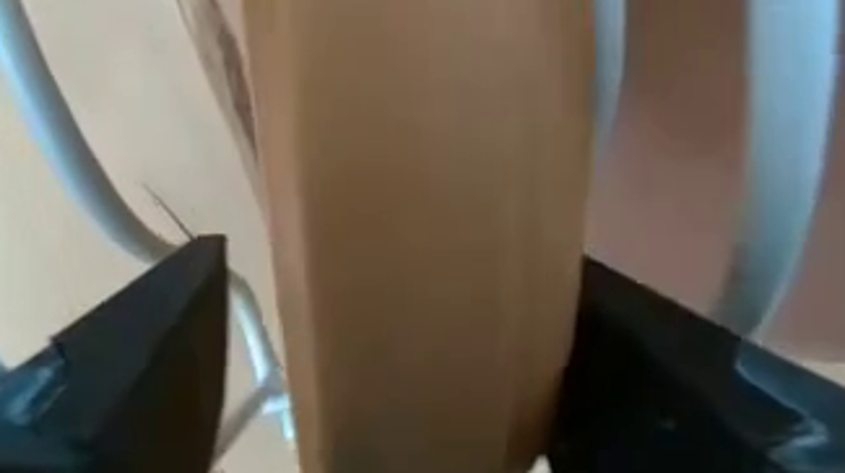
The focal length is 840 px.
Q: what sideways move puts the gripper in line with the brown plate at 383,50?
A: Left: 0.5 cm.
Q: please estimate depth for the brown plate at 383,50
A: 6.1 cm.
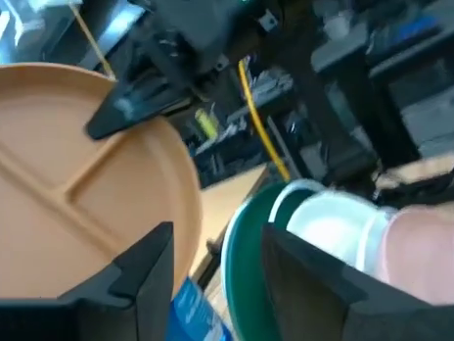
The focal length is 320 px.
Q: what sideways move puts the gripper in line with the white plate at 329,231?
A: Right: 15.1 cm.
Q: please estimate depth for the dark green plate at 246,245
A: 33.9 cm.
